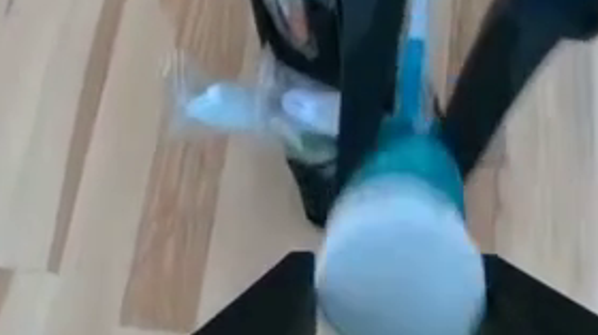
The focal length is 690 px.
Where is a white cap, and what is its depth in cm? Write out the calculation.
Location: (400, 263)
Edges: (317, 269), (481, 269)
Size in pixels = 481 - 317 = 164 px
Real size ≈ 2.1 cm
Distance = focal length × real size / size in pixels = 690 × 2.1 / 164 = 8.8 cm
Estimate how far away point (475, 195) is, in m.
0.404
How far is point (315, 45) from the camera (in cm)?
42.8
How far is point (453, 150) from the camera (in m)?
0.146
